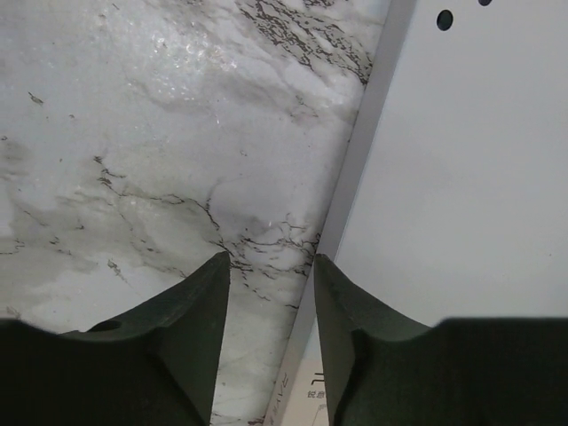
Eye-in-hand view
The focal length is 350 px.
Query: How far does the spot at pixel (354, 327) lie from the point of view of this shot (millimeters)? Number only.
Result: 72
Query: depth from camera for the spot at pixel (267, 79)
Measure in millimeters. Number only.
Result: 159
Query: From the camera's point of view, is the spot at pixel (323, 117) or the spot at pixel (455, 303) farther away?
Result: spot at pixel (455, 303)
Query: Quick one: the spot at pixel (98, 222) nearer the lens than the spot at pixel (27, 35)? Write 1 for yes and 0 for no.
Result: 0
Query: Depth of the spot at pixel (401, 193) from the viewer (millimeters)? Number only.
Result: 170
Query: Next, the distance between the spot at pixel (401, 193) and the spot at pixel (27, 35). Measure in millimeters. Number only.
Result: 174
